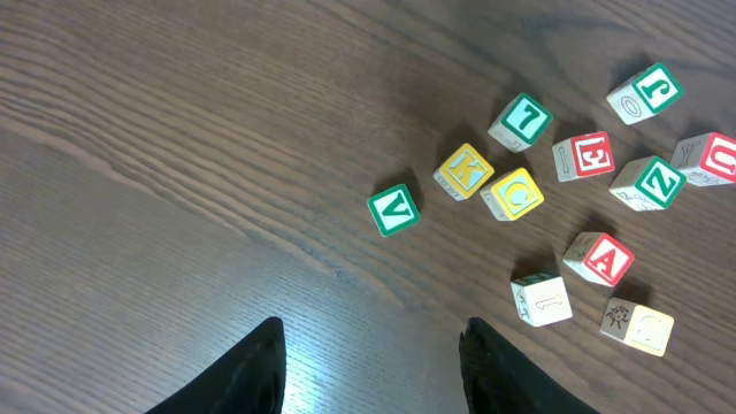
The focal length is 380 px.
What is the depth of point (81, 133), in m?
0.302
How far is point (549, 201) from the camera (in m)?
0.301
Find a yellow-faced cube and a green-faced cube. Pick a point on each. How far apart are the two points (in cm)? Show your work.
Yellow-faced cube: at (464, 173), depth ~ 27.1 cm
Green-faced cube: at (648, 184), depth ~ 27.1 cm
Difference in the image plane ~ 13.6 cm
Depth difference = 27.1 - 27.1 = 0.0 cm
Distance = sqrt(difference in the image plane**2 + depth difference**2) = sqrt(13.6**2 + 0.0**2) = 13.6 cm
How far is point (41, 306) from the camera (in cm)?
29.5
